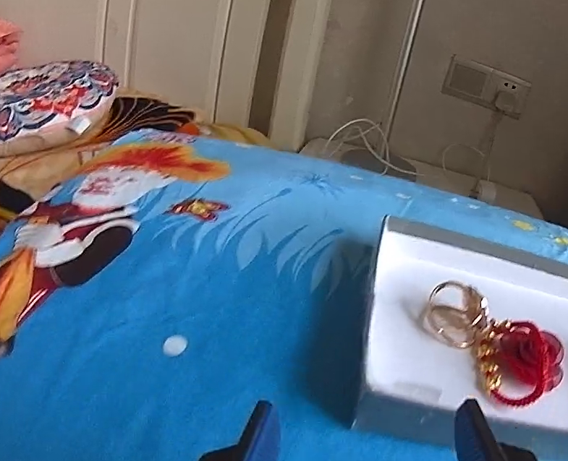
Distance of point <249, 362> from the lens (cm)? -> about 23.6 cm
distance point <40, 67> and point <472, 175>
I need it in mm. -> about 973 mm
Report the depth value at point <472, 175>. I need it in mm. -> about 922 mm
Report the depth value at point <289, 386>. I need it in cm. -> about 22.3 cm
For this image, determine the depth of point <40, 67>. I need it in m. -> about 0.807 m
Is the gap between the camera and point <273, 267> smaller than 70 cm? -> yes
